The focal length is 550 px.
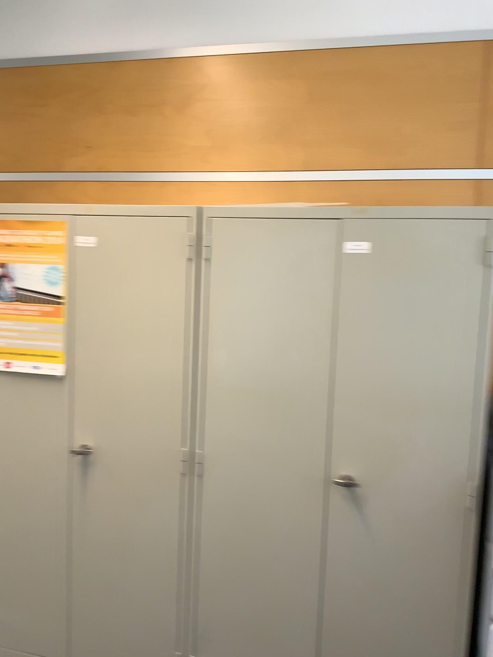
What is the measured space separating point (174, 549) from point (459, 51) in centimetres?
226

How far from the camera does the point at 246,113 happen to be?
2.41 metres

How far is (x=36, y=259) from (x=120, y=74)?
3.35 ft

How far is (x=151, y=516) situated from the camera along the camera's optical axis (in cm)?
208

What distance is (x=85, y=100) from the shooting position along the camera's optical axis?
2.57m

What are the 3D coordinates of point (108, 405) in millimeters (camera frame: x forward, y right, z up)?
(2096, -528, -323)

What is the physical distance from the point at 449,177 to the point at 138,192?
4.50ft

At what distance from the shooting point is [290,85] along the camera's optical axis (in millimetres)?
2361

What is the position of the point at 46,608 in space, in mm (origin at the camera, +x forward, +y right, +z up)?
(2209, -806, -1161)

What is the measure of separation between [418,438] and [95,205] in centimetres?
145

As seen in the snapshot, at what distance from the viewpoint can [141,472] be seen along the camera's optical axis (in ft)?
6.83

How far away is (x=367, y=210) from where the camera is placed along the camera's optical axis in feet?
6.05

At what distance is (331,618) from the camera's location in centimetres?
195

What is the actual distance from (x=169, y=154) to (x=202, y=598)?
1.87 meters

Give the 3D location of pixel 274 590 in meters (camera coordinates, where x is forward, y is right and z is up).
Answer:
(2.00, 0.11, -0.98)

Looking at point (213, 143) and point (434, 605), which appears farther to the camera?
point (213, 143)

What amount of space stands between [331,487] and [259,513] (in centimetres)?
28

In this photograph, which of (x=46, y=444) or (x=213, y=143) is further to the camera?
(x=213, y=143)

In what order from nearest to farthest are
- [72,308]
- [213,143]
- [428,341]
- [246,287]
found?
[428,341], [246,287], [72,308], [213,143]

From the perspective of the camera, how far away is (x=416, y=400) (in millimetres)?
1838

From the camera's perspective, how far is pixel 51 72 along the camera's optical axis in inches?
103

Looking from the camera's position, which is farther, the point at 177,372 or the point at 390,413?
the point at 177,372

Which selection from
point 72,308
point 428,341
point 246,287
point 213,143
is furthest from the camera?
point 213,143
